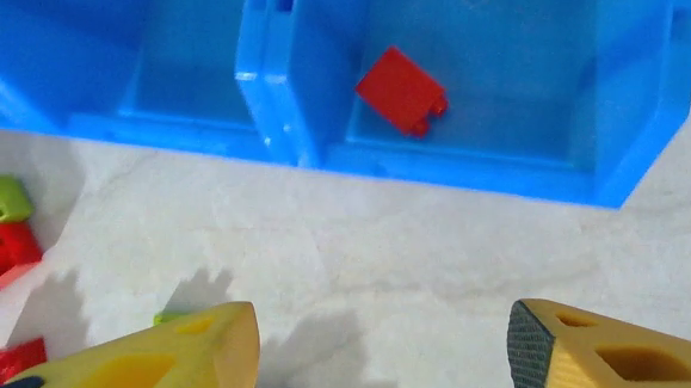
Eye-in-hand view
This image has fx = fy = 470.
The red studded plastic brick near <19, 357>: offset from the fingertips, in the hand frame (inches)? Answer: 9.2 inches to the left, 7.2 inches down, 5.6 inches forward
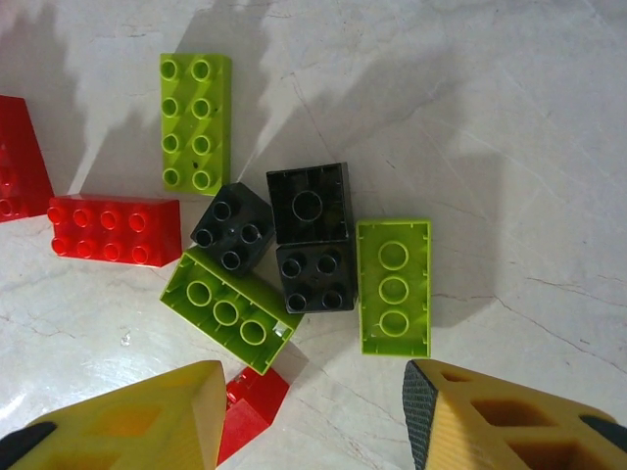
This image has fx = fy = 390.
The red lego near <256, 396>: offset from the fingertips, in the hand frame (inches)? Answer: 1.1 inches to the left, 3.2 inches down, 2.6 inches forward
